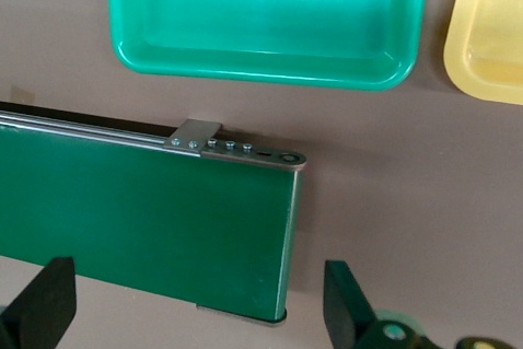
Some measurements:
to reach the green tray at pixel x=262, y=66 the gripper should move how much each direction in its frame
Options: 1.5 inches right; 3.1 inches up; 7.8 inches forward | 1.5 inches left; 3.1 inches up; 7.8 inches forward | 1.5 inches right; 3.1 inches down; 7.8 inches forward | 1.5 inches left; 3.1 inches down; 7.8 inches forward
1.5 inches right; 3.1 inches up; 7.8 inches forward
